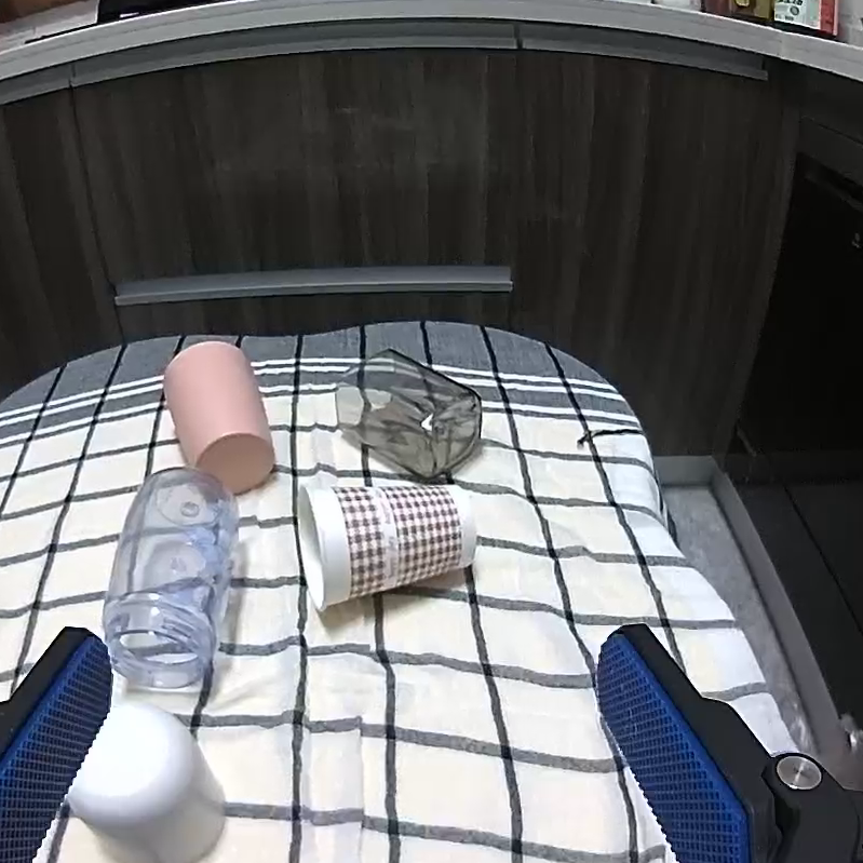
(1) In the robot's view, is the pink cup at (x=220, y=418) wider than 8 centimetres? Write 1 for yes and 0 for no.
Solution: 0
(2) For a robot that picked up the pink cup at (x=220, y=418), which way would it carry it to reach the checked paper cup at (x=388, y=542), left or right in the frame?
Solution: right
